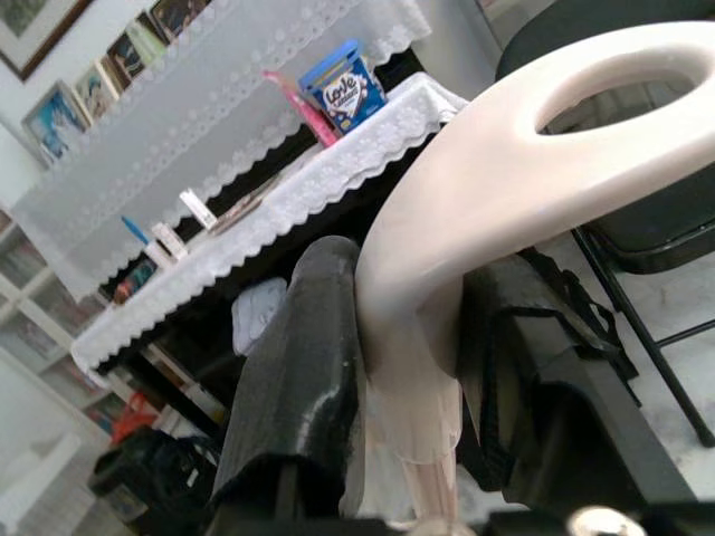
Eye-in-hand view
How far is pixel [178, 308] from me, looking through this camera? No need to be exact. Answer: roughly 4 feet
Give me the direct distance from pixel [210, 275] to pixel [635, 195]. No need to be exact. Answer: roughly 4 feet
Find the depth of pixel [426, 114]. No need to be exact. Answer: roughly 3 feet
Judging by depth only, is pixel [212, 270] nearer to the viewer than pixel [635, 195]? (yes/no) Answer: no
